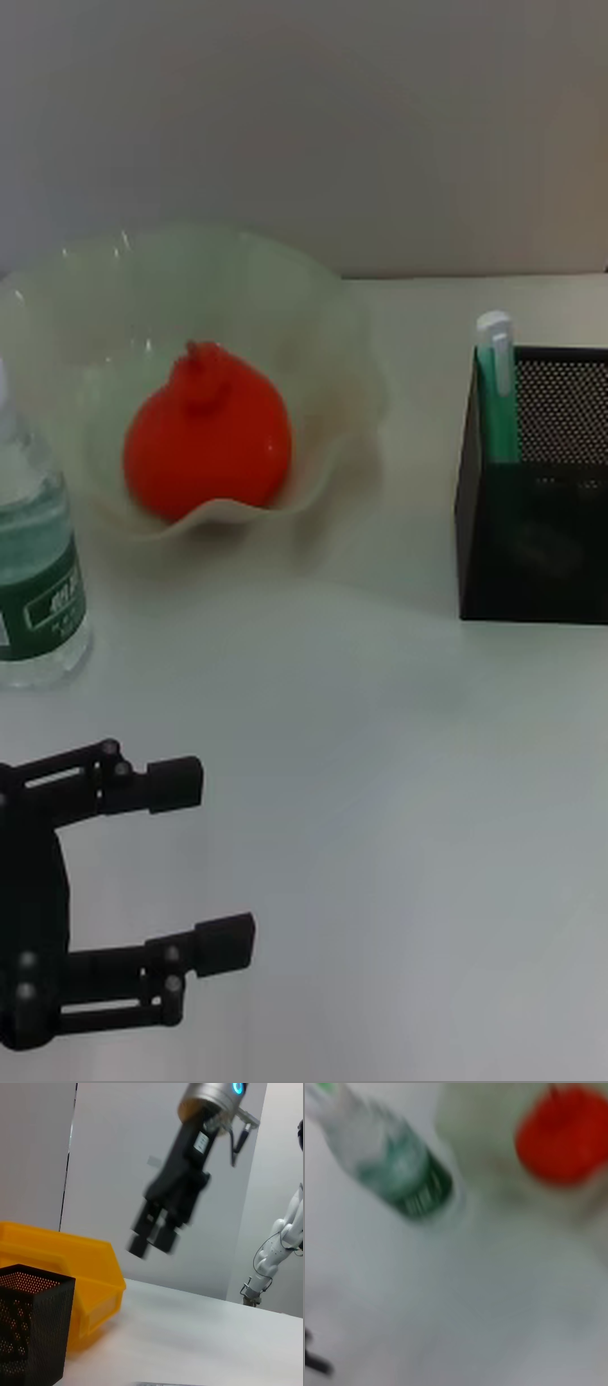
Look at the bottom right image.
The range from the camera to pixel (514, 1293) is 0.377m.
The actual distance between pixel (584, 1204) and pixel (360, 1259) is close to 0.208m.
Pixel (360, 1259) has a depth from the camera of 0.449m.
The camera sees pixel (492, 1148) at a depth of 0.421m.
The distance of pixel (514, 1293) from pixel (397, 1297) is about 0.105m.
